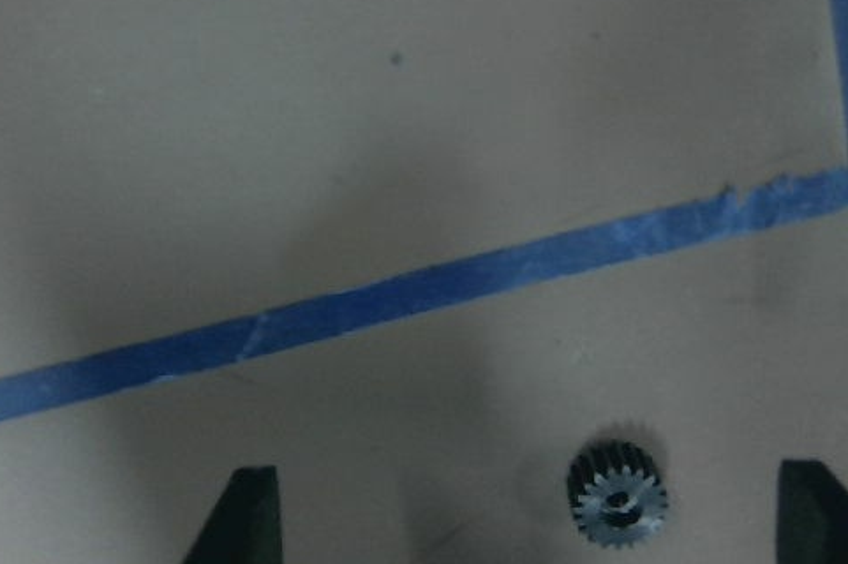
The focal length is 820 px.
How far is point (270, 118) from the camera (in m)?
0.170
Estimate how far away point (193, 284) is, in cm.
17.9
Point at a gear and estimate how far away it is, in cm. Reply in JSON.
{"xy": [617, 494], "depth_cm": 18.9}
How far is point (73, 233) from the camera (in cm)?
17.5
